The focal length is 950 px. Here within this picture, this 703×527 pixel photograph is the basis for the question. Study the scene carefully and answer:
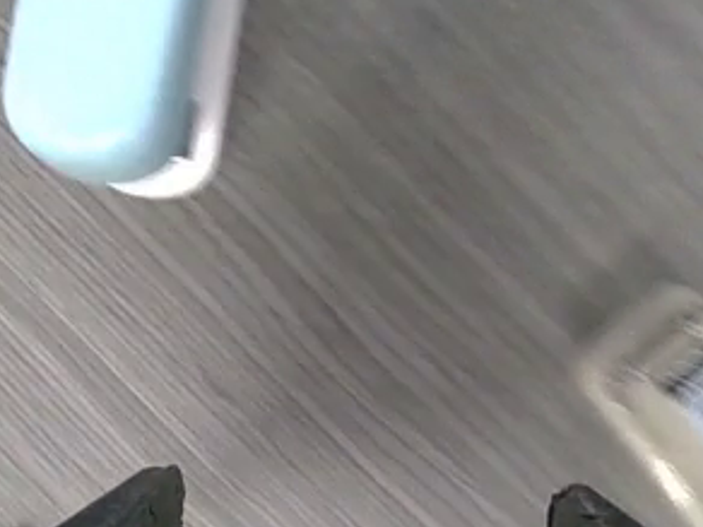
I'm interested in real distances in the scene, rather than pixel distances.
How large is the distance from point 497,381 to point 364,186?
0.170ft

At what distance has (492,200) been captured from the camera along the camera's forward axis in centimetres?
20.6

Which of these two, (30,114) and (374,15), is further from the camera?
(374,15)

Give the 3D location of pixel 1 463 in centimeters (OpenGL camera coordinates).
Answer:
(-8.0, -4.6, -21.4)

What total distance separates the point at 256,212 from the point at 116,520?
10.1cm

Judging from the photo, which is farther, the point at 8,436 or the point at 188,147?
the point at 8,436

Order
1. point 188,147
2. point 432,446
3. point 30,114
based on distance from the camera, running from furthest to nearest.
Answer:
point 432,446, point 188,147, point 30,114

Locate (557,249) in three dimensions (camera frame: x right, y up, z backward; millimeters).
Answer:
(45, 3, -206)

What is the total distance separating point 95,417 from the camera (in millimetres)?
213

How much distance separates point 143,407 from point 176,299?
2.6cm

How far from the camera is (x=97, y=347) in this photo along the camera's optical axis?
212mm

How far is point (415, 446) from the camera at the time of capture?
210 mm

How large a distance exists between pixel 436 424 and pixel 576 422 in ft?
0.10

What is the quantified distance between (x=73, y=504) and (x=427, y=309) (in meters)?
0.09

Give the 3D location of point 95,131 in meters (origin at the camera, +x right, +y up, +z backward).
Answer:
(-0.041, 0.021, -0.156)

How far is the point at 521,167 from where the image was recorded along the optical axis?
20.5 cm

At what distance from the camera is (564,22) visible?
20.3cm

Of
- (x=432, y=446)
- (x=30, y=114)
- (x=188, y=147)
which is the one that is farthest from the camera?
(x=432, y=446)

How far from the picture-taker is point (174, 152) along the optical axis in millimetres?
165

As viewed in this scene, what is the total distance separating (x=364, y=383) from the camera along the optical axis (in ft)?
0.69

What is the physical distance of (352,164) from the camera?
20.7 centimetres

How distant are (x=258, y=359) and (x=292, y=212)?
0.03 m

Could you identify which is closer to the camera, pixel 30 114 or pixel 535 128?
pixel 30 114
